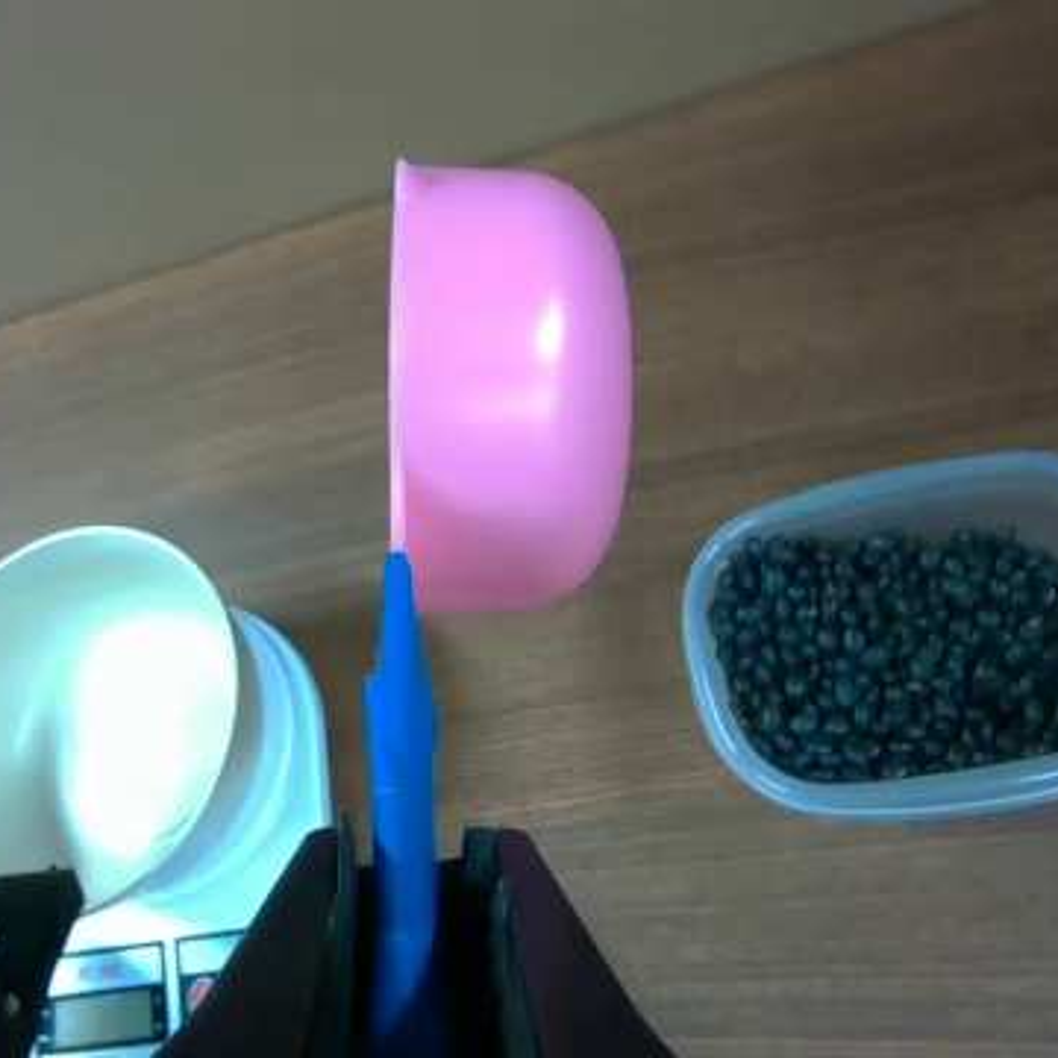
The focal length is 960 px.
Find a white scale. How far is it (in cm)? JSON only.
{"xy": [148, 950], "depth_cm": 42.2}
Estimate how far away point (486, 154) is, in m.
0.57
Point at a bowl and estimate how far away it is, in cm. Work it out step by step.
Location: (1041, 495)
Opposite edges: (914, 466), (982, 809)
Span in the image = sqrt((982 - 914)^2 + (809 - 466)^2) = 350 px
True span: about 12.2 cm
Distance = focal length * true span / span in the image = 960 * 12.2 / 350 = 33.5 cm
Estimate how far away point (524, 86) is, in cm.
53.4
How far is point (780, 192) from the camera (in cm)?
50.6
